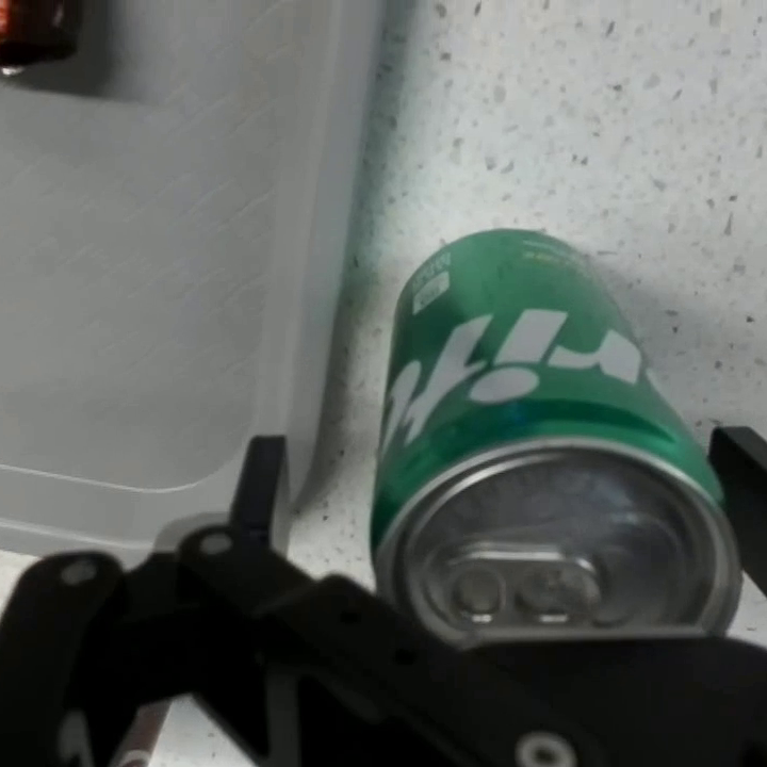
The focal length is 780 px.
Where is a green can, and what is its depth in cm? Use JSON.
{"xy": [554, 534], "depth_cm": 12.6}
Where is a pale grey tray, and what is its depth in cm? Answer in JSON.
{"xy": [0, 270], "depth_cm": 21.4}
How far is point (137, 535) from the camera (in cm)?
23.6
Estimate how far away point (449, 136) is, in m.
0.190
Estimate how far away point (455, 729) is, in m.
0.071
